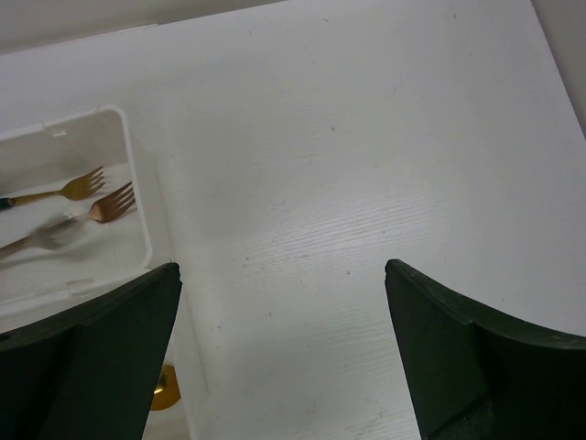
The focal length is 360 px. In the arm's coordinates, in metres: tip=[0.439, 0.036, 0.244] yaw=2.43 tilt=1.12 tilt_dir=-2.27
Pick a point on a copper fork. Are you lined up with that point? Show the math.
Copper fork: pixel (82, 187)
Going straight down, the gripper lands at: (294, 295)
Error right in the picture: about -0.218 m
Error up in the picture: about 0.110 m
Picture right, in the arm's axes = (cos(yaw), sin(yaw)) = (cos(2.43), sin(2.43)) = (-0.757, 0.653)
Picture up, in the arm's axes = (-sin(yaw), cos(yaw)) = (-0.653, -0.757)
Move = error right * picture right + error up * picture up = -0.218 * (-0.757, 0.653) + 0.110 * (-0.653, -0.757) = (0.093, -0.226) m
Target = tip + move = (0.439, 0.036) + (0.093, -0.226) = (0.532, -0.190) m
Length of the move = sqrt(0.093^2 + (-0.226)^2) = 0.244 m
Lined up (within 0.02 m)? 0.244 >= 0.02, so no
